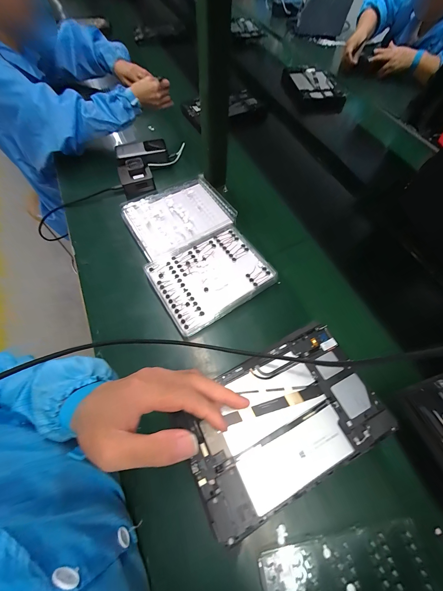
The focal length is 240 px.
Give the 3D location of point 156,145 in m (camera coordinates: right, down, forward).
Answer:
(-0.178, -0.410, 0.657)

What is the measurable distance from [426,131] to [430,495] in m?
0.944

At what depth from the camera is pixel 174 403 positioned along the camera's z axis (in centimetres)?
19.1

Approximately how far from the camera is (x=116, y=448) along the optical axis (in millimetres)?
179

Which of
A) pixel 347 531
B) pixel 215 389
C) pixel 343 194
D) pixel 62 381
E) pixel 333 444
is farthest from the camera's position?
pixel 343 194

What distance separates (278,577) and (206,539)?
97mm

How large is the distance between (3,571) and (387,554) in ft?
1.374

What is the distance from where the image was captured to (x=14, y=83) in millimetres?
584

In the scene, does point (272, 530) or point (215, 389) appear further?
point (272, 530)

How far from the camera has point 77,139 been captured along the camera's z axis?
24.14 inches

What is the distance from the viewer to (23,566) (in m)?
0.159

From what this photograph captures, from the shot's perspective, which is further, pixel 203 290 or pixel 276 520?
pixel 203 290

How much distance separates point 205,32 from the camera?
1.229 feet

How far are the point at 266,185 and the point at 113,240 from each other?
0.419 m

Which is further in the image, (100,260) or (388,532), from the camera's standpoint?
(100,260)

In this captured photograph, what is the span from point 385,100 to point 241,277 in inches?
43.33

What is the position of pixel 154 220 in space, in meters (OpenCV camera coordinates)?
(-0.151, -0.169, 0.541)

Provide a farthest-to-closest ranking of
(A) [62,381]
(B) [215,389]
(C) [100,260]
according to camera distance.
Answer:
(C) [100,260], (A) [62,381], (B) [215,389]

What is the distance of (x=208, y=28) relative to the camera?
374 millimetres

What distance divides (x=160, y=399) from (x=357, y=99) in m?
1.372

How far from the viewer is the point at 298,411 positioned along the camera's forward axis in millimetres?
298

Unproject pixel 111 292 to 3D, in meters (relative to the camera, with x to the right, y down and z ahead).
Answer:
(-0.223, -0.007, 0.487)

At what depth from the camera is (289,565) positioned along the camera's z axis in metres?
0.305
